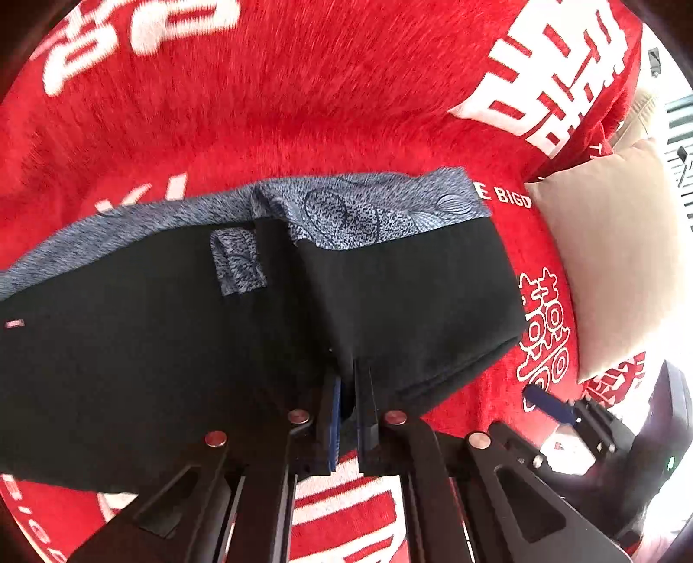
Locate the black pants with one point.
(173, 346)
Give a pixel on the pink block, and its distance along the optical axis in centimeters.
Can't see any pink block.
